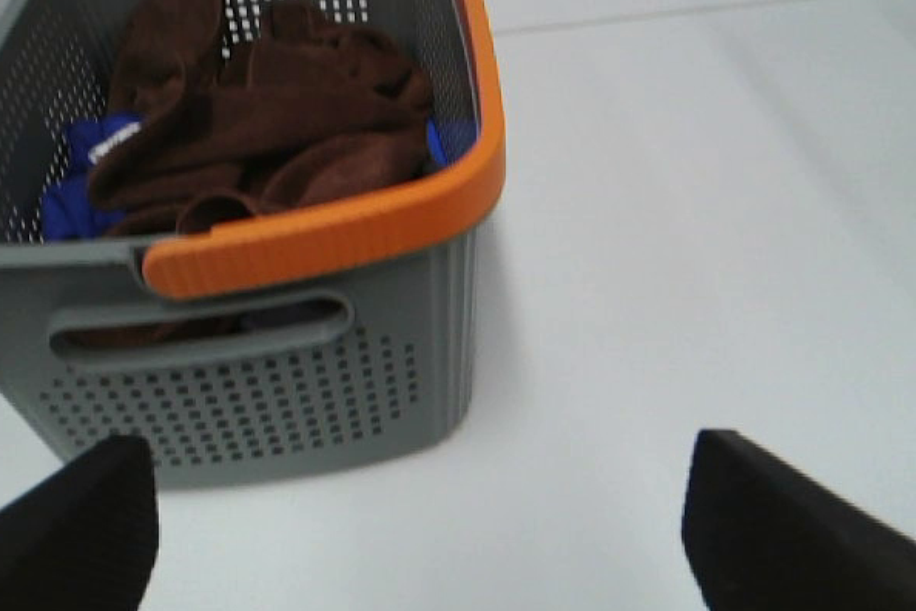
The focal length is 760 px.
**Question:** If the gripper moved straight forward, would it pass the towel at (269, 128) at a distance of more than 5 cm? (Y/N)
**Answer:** Y

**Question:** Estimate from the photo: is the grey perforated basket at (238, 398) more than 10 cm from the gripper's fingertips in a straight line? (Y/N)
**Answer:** Y

